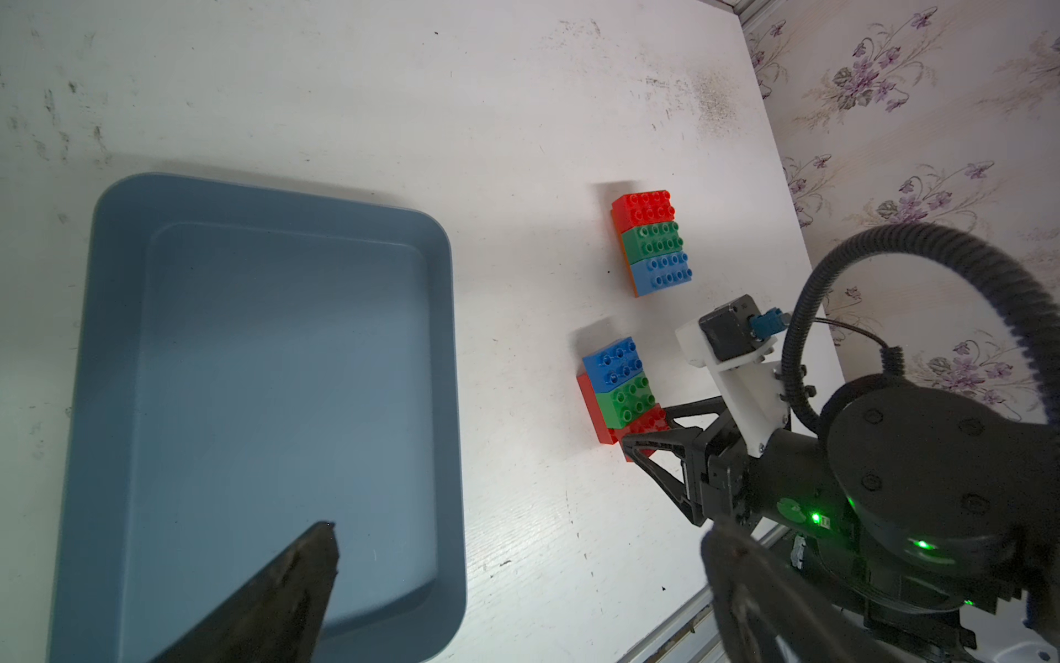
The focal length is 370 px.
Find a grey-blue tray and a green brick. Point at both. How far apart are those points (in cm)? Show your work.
Grey-blue tray: at (266, 390), depth ≈ 24.0 cm
Green brick: at (627, 401), depth ≈ 32.8 cm
Offset across the image ≈ 25.8 cm
Depth offset = 32.8 − 24.0 = 8.8 cm
Total distance = √(offset across the image² + depth offset²) = √(25.8² + 8.8²) = 27.3 cm
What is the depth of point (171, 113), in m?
0.24
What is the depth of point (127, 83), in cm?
23.4
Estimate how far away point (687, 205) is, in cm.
47.8
